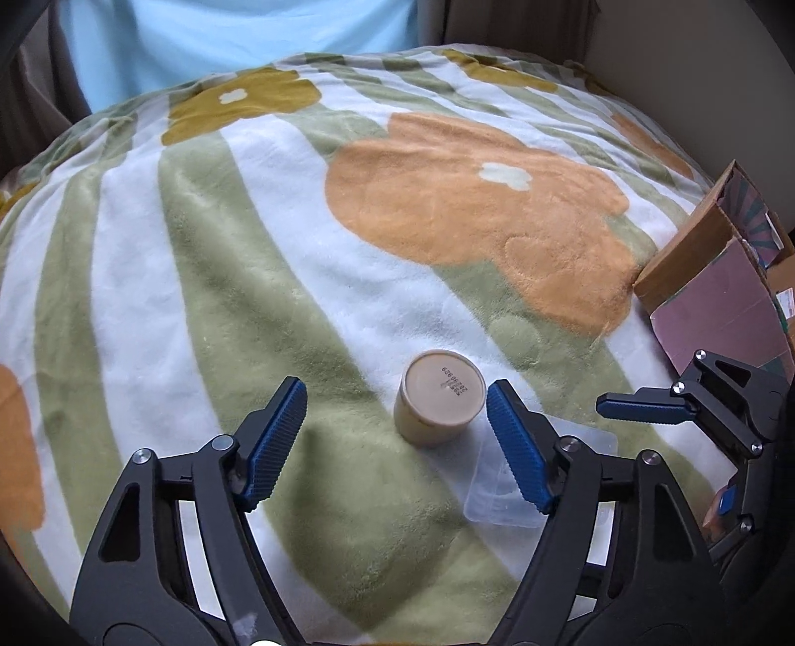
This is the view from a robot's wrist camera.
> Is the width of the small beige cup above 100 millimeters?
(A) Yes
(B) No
B
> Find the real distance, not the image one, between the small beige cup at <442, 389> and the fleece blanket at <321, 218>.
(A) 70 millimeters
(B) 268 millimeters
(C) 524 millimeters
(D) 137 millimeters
D
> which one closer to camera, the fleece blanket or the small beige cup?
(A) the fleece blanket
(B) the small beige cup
B
